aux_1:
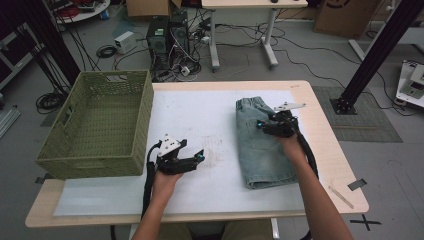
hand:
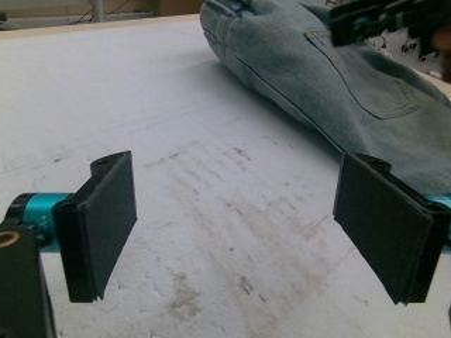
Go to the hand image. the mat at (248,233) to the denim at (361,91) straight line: 18.9 cm
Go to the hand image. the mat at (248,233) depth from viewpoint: 17.6 cm
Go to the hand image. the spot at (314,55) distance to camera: 26.2 cm
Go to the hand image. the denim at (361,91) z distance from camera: 28.5 cm
